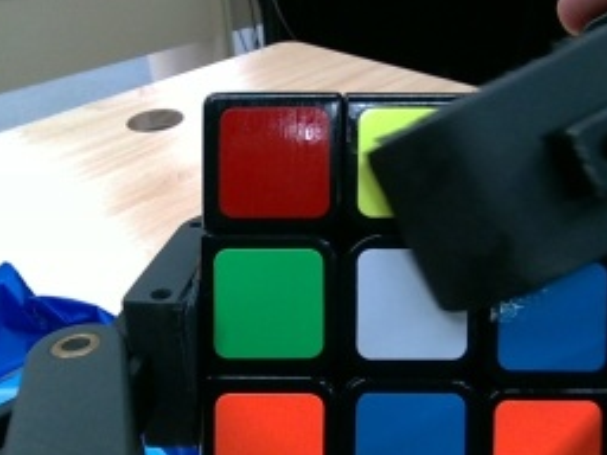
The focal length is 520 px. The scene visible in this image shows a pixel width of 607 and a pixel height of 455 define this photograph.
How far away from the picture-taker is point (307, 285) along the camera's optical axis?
72 mm

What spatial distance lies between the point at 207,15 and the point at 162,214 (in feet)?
5.619

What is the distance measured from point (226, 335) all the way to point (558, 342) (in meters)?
0.046

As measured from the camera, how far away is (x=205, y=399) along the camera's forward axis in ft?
0.240

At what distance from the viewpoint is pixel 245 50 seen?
76.93 inches

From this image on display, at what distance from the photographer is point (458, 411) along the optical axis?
6.9cm

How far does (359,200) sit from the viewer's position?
7.1 cm

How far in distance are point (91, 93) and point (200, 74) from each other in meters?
1.495

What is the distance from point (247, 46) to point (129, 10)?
0.446 meters

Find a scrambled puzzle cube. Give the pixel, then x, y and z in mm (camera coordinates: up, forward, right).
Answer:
[401,309], at (-11, 71, 14)

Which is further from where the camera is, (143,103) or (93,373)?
(143,103)

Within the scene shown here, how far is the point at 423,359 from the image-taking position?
2.79 inches

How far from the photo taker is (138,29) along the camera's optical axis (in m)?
1.713

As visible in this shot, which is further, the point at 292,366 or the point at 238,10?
the point at 238,10

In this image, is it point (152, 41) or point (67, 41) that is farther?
point (152, 41)

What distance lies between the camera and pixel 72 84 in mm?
1793

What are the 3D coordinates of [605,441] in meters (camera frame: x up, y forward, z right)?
(-0.030, 0.067, 0.042)

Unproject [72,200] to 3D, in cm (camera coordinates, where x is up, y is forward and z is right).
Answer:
(1.8, 36.0, -15.7)
